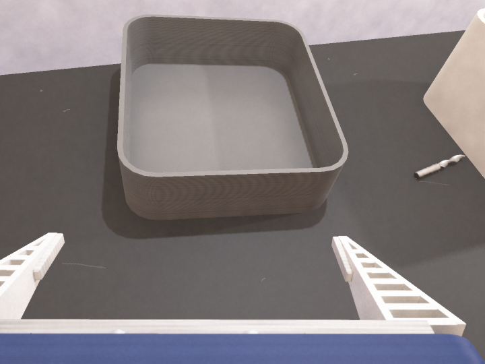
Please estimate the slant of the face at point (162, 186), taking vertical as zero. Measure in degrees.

0

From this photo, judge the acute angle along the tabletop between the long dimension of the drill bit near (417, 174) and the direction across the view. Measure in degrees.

28

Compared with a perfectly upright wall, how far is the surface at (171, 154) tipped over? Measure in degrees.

90

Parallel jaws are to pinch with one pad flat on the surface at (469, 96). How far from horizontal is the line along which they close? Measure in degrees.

0

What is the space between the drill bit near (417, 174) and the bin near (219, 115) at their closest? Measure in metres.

0.11

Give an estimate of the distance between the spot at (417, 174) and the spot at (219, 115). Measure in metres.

0.25

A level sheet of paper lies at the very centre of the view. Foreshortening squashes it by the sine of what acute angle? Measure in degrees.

52

